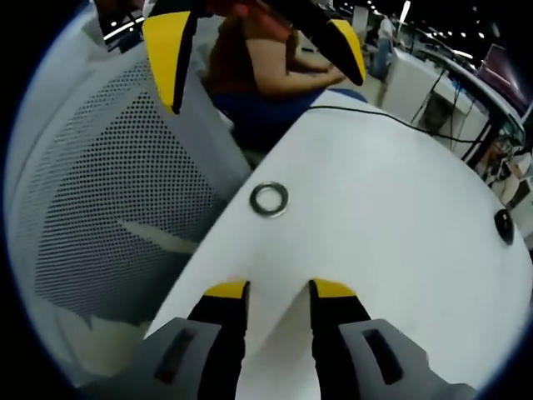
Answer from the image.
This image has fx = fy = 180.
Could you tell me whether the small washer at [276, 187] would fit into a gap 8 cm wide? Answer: Yes
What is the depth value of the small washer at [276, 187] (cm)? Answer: 16.5
